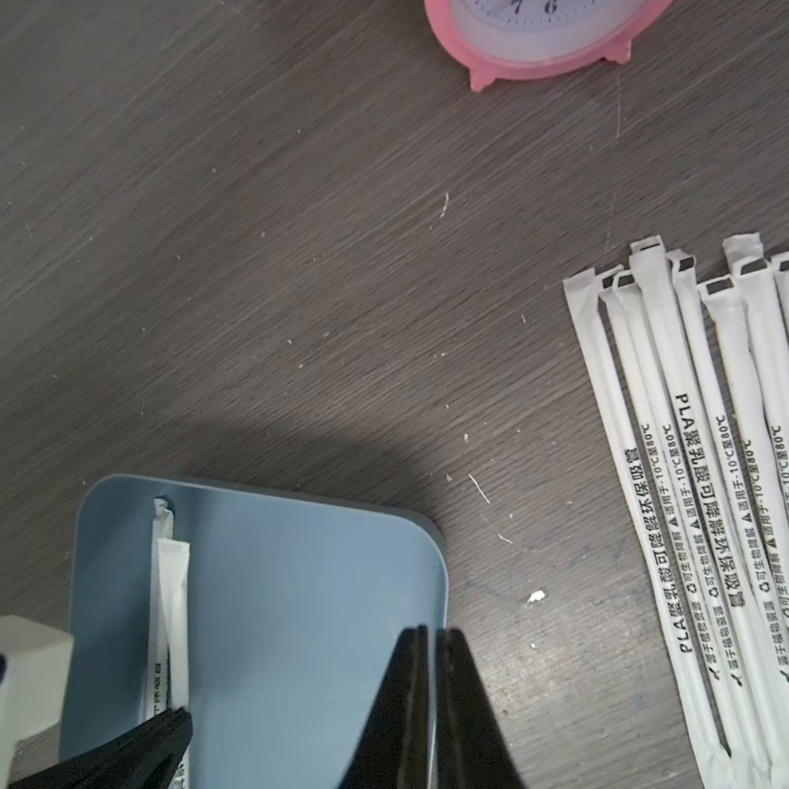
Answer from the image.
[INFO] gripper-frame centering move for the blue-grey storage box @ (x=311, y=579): 0.072 metres left, then 0.098 metres down
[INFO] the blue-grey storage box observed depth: 0.235 metres
